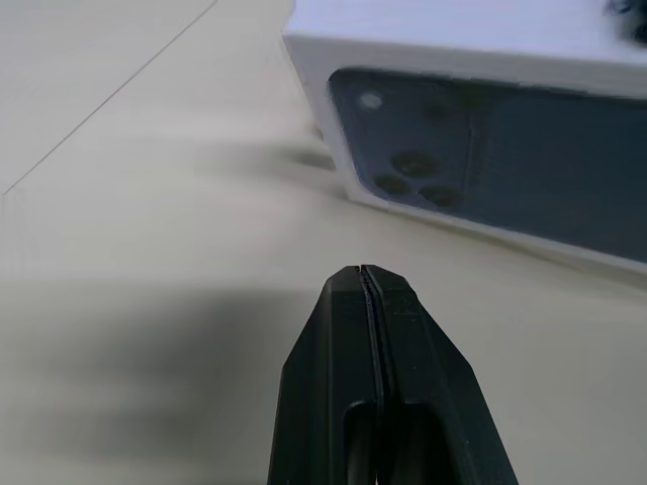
How far back from the lens is the spot at (446, 221) in meters? Return JSON. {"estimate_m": 0.151}
Estimate depth: the spot at (459, 71). I need it in meters. Return JSON. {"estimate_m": 0.088}
Find the depth of the spot at (461, 121). I need it in meters. Return JSON. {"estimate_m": 0.097}
Estimate depth: the phone at (485, 161). I need it in meters. Return JSON. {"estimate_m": 0.103}
Looking at this photo, is the spot at (469, 93) or the spot at (439, 204) farther from where the picture was taken? Return JSON. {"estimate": "spot at (439, 204)"}
